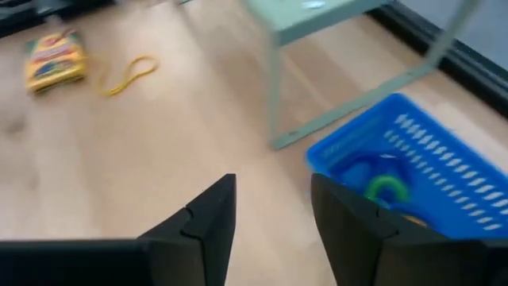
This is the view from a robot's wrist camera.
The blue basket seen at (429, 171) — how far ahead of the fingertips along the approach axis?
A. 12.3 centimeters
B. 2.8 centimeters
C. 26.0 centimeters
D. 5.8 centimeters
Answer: A. 12.3 centimeters
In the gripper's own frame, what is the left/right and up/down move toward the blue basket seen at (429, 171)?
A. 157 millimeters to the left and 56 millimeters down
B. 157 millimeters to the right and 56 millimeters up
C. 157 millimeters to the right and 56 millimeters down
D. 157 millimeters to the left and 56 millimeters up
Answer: C. 157 millimeters to the right and 56 millimeters down
